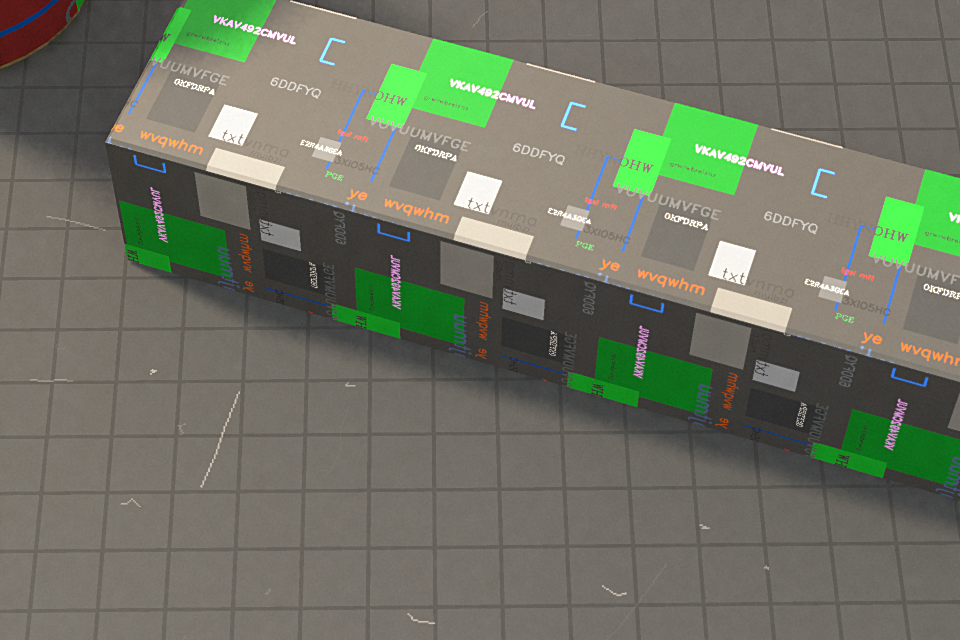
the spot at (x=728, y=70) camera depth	53.1 cm.
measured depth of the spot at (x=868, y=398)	45.0 cm.
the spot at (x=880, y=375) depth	44.3 cm.
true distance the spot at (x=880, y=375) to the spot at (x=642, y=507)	5.7 cm.
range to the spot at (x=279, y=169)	46.1 cm.
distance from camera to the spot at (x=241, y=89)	47.2 cm.
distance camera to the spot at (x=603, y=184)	46.0 cm.
